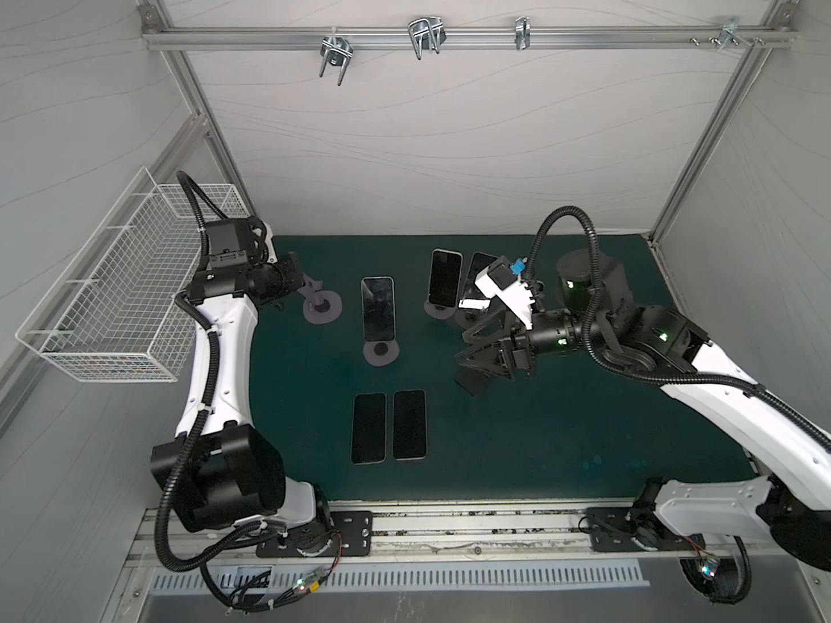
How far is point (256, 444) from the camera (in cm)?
42.2
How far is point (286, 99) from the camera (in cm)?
94.1
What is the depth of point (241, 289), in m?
0.530
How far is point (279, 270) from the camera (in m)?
0.699
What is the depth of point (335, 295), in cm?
93.4
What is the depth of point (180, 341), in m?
0.612
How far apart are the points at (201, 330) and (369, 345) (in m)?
0.532
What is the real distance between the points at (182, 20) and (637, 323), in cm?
98.8
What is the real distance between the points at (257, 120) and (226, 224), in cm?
49.8
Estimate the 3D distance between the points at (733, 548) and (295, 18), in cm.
127.2
